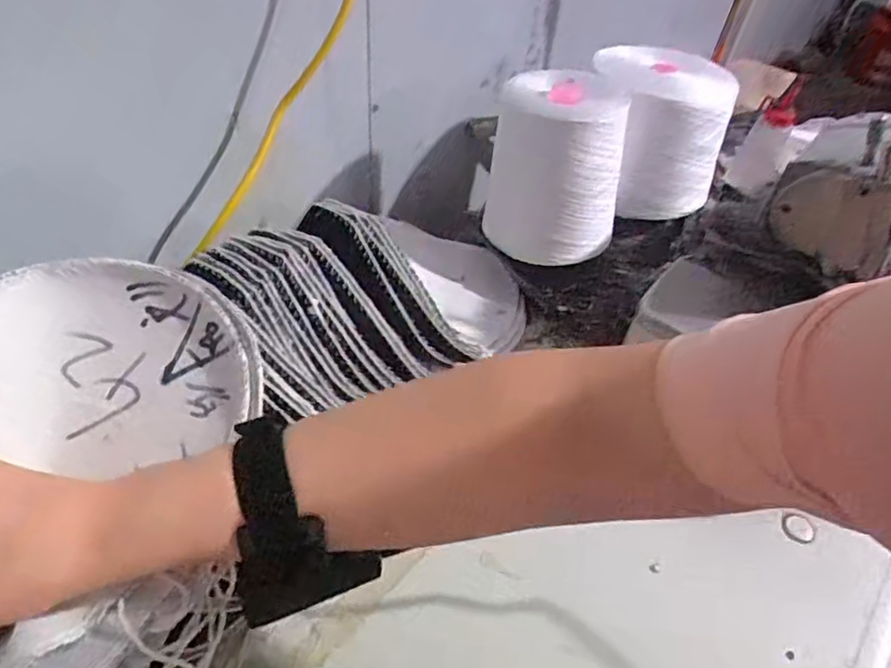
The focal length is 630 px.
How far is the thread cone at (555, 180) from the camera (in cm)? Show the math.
Edges: (571, 69), (541, 266)
True span ≈ 20.2 cm
Span in the image = √((571 - 541)² + (266 - 69)²) = 199 px
Distance = focal length · true span / span in the image = 630 · 20.2 / 199 = 63.9 cm
